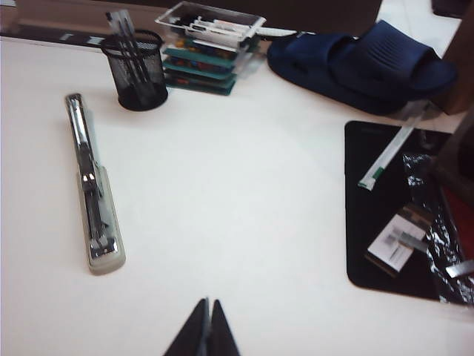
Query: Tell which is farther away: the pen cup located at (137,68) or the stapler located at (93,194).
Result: The pen cup.
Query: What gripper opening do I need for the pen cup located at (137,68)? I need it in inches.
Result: 3.0 inches.
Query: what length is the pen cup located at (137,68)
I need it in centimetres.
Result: 10.9 centimetres.
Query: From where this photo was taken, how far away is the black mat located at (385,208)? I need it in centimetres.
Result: 42.8 centimetres.
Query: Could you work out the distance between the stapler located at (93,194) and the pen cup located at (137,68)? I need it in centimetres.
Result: 21.3 centimetres.
